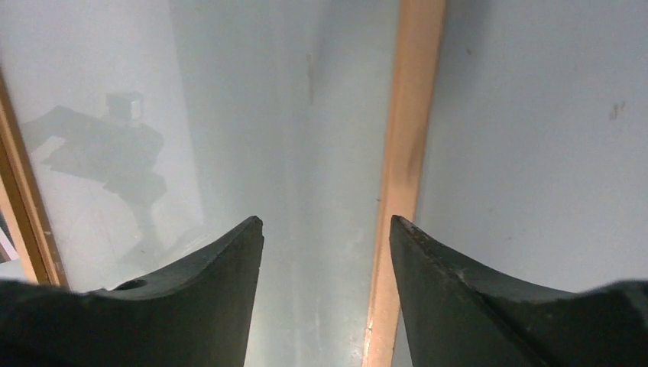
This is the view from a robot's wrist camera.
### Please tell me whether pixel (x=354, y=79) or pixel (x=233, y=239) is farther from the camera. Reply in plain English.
Of the pair pixel (x=354, y=79) and pixel (x=233, y=239), the one farther out is pixel (x=354, y=79).

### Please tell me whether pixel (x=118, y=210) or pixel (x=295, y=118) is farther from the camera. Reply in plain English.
Of the pair pixel (x=118, y=210) and pixel (x=295, y=118), the one farther out is pixel (x=118, y=210).

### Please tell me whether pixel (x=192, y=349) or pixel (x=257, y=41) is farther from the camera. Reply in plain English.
Of the pair pixel (x=192, y=349) and pixel (x=257, y=41), the one farther out is pixel (x=257, y=41).

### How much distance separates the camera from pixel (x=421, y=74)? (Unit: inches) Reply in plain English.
Pixel (x=421, y=74) lies at roughly 5.9 inches from the camera.

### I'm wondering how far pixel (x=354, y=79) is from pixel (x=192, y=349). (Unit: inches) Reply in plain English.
The estimated distance from pixel (x=354, y=79) to pixel (x=192, y=349) is 5.5 inches.

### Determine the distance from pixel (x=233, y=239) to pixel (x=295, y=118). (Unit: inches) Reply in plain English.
The real-world distance between pixel (x=233, y=239) and pixel (x=295, y=118) is approximately 3.8 inches.

